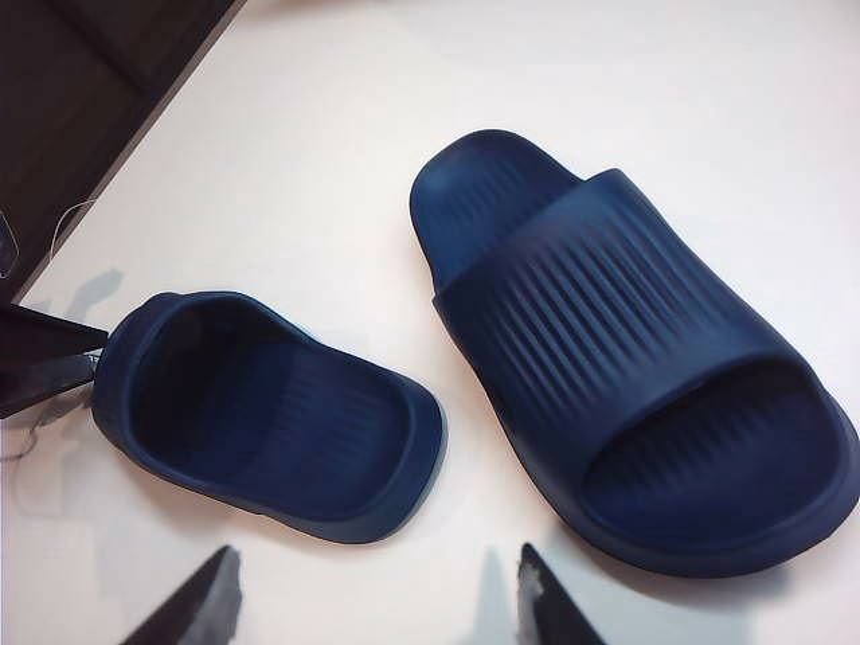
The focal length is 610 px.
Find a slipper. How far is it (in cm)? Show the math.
Location: (676, 430)
Endpoints: (519, 456), (709, 270)
Apparent span = sqrt((709 - 519)^2 + (456 - 270)^2) = 266 px
Physical span: about 10.4 cm
Distance = focal length * physical span / apparent span = 610 * 10.4 / 266 = 23.8 cm
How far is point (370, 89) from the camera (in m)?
0.516
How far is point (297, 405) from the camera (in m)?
0.335
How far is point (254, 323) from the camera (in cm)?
36.3
